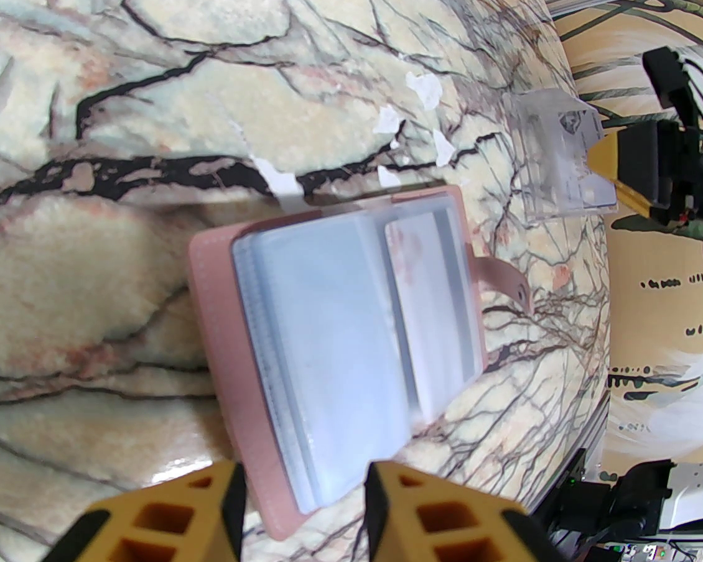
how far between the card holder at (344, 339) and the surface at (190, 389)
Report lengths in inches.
Estimated: 2.1 in.

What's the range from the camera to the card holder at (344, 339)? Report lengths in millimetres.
Its depth is about 142 mm.

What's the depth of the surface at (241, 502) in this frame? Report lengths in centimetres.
The surface at (241, 502) sits about 8.8 cm away.

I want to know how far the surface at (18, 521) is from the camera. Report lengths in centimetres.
Roughly 7.5 cm.

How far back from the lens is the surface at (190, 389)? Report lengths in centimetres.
Looks like 12.2 cm.

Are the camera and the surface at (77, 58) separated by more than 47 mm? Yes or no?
Yes.

